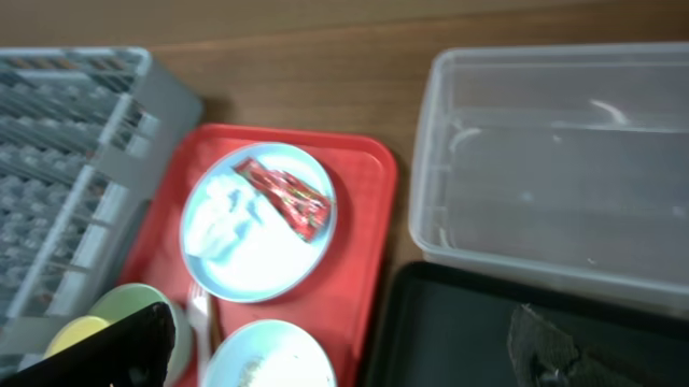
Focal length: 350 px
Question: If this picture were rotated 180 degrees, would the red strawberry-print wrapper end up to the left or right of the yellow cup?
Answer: left

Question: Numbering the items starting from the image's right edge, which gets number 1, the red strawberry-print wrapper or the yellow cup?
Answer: the red strawberry-print wrapper

